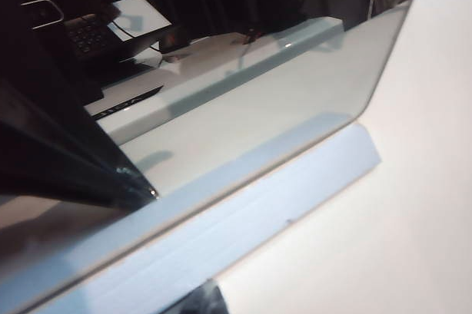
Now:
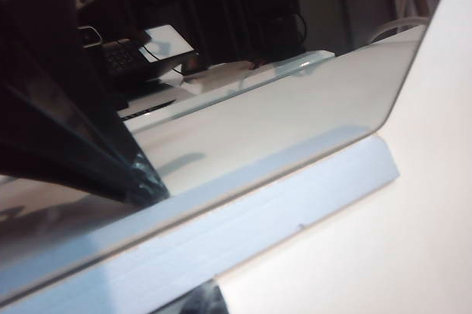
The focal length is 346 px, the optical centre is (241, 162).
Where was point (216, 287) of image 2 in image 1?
moved
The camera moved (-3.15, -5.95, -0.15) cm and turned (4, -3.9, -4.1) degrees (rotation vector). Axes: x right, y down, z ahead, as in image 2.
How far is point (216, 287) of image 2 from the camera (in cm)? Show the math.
Same point in image 1: it moved, so can't triangulate
Depth by eye ≈ 11.1 cm
